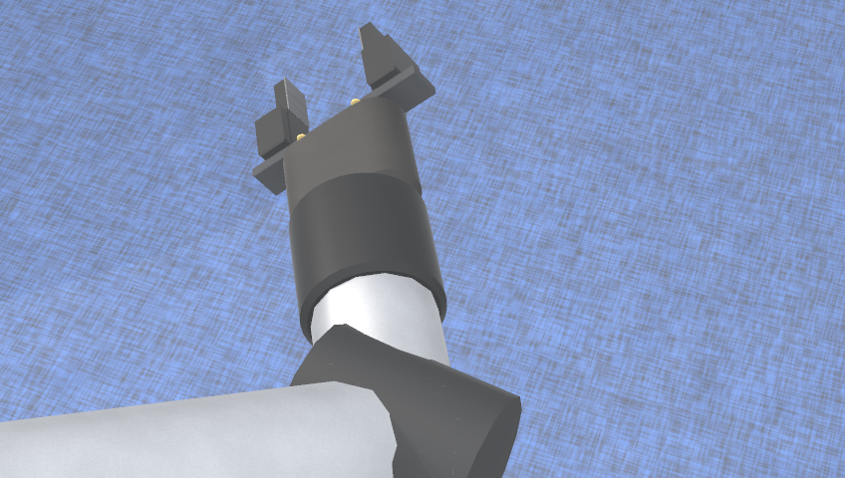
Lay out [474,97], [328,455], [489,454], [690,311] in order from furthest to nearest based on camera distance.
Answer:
[474,97] > [690,311] > [489,454] > [328,455]

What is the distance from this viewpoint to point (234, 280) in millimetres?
2156

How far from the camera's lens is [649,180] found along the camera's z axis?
7.426 ft

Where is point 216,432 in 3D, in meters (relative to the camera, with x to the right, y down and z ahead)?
(-0.073, 0.069, 0.553)

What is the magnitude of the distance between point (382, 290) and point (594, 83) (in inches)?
69.33

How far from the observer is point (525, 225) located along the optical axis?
7.262ft

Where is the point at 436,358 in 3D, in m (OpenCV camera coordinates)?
(0.006, 0.050, 0.648)

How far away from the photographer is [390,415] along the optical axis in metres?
0.605

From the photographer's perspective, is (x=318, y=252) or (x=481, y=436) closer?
(x=481, y=436)

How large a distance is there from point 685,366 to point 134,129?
2.920 feet

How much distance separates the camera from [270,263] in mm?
2173

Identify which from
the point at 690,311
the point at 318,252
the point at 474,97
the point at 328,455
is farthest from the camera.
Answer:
the point at 474,97

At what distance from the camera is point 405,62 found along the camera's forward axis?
0.778 metres

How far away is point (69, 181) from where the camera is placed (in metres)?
2.263

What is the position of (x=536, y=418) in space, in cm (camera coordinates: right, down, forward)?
(14.9, 23.5, 202.1)

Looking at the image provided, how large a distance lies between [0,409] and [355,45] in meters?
0.800

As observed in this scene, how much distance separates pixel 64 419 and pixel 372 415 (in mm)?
125

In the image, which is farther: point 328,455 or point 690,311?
point 690,311

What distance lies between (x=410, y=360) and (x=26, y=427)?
169 mm

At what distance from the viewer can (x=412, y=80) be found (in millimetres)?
759

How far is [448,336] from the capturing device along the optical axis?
2099mm

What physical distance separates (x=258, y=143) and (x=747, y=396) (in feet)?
4.508
